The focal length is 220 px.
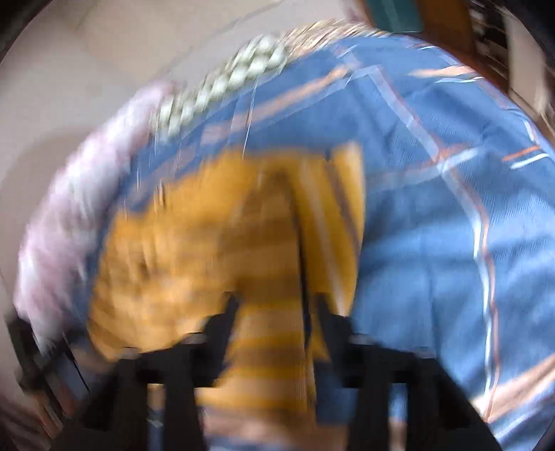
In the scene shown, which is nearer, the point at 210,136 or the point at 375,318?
the point at 375,318

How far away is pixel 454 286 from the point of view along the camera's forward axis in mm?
103

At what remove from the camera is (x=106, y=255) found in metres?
0.341

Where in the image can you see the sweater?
(226, 244)

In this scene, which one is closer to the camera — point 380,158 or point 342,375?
point 342,375

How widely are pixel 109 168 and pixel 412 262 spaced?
80.8 cm

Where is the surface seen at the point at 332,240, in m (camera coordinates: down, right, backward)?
(0.010, 0.037, -0.144)

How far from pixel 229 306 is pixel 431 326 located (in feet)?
0.396

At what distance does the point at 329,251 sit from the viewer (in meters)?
0.142

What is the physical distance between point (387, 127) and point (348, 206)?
0.122 m

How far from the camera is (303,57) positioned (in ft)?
1.388

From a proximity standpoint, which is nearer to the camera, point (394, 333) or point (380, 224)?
point (394, 333)

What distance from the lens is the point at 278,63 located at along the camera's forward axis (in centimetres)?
40.8

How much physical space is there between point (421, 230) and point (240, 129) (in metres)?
0.317

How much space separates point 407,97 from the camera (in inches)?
7.66

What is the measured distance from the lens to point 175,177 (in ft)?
1.305

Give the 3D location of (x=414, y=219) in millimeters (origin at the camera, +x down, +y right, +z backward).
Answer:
(-6, 98, -135)

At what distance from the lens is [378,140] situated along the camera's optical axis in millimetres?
195
